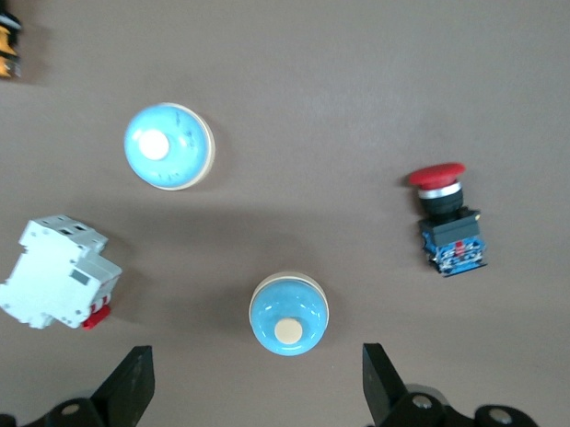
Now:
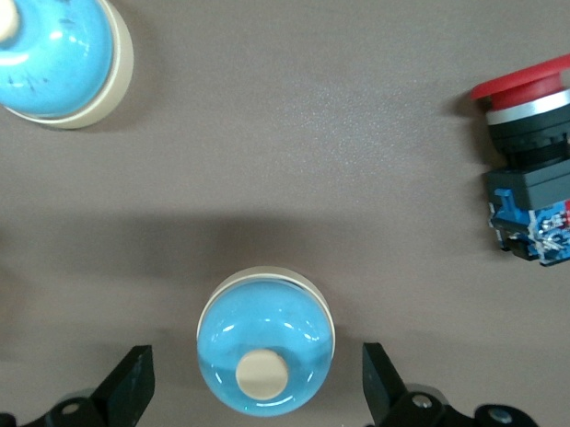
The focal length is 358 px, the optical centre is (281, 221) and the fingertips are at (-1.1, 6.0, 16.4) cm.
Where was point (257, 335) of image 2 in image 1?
[285, 310]
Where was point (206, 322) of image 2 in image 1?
[256, 303]
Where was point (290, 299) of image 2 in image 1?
[303, 291]
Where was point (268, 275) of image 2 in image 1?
[291, 277]
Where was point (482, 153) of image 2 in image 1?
[418, 209]
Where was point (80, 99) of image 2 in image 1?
[189, 178]
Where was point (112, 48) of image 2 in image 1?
[207, 150]
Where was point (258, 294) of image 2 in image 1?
[286, 288]
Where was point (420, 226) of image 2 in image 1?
[381, 250]
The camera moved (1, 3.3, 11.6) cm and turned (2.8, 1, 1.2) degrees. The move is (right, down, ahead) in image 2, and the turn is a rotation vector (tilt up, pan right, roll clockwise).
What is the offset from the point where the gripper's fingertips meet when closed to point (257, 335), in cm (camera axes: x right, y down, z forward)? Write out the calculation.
Match in image 1: (285, 310)
Lens distortion: small, but the parallax is too slight for a reliable depth
Depth ~ 13.7 cm
Right of the camera = (x - centre x) * depth / focal length = (257 - 281) * 13.7 / 358 = -0.9 cm
Down from the camera = (y - centre y) * depth / focal length = (335 - 221) * 13.7 / 358 = 4.4 cm
From the fingertips = (right, down, depth) - fingertips = (-0.9, 4.4, 13.7) - (-1.1, 6.0, 16.4) = (0.2, -1.6, -2.7) cm
Between the fingers? no
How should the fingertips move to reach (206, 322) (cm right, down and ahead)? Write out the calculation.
Match in image 1: (256, 303)
Lens distortion: small
Without the rotation = (256, 303) rotated by (-2.8, -1, -1.2) degrees = (251, 322)
Parallax in x = 251 - 206 = 45 px
Pixels from centre = 251 - 281 = -30 px
Depth = (focal length * move right - pixels from centre * move ahead) / parallax = (358 * 1 - (-30) * 11.6) / 45 = (358 - (-348)) / 45 = 706 / 45 = 15.7 cm
Right of the camera = (x - centre x) * depth / focal length = (206 - 281) * 15.7 / 358 = -3.3 cm
Down from the camera = (y - centre y) * depth / focal length = (322 - 221) * 15.7 / 358 = 4.4 cm
From the fingertips = (right, down, depth) - fingertips = (-3.3, 4.4, 15.7) - (-1.1, 6.0, 16.4) = (-2.2, -1.6, -0.7) cm
Between the fingers? maybe
